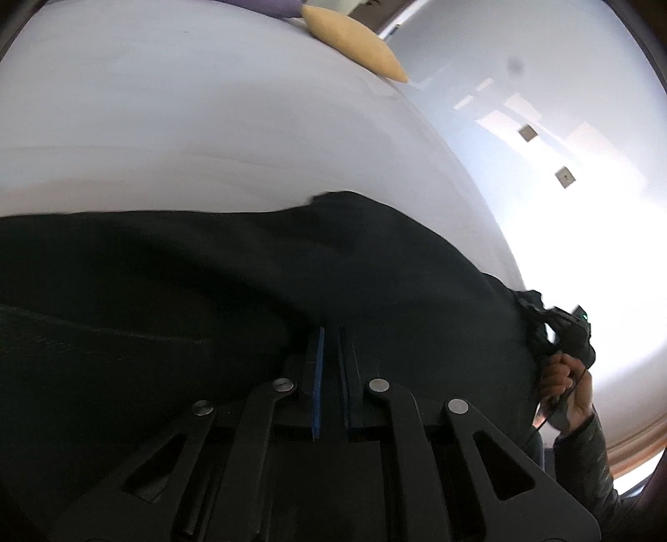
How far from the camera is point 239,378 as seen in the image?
103 millimetres

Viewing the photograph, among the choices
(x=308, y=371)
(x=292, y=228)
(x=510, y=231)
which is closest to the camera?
(x=308, y=371)

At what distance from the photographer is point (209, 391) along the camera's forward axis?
0.312 ft

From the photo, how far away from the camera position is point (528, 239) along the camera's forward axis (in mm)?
994

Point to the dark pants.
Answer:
(249,300)

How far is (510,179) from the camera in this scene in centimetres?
107.0

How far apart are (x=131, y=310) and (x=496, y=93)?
197.1cm

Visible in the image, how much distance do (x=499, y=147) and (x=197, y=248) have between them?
1.61 meters

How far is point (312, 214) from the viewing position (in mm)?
159

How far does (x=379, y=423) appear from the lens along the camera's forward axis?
2.67 inches

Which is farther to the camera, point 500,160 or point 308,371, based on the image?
point 500,160

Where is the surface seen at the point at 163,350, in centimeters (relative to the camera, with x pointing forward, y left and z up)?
(9.3, 7.3, -3.3)

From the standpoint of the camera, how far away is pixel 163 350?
0.306 ft

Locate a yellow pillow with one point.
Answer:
(354, 37)

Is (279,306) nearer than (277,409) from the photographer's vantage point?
No

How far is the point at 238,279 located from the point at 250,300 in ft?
0.04

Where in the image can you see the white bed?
(208, 124)

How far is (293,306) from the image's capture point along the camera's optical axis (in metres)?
0.12

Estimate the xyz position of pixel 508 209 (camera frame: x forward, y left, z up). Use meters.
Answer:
(1.082, -0.933, 0.344)

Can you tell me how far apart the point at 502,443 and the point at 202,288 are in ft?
0.43
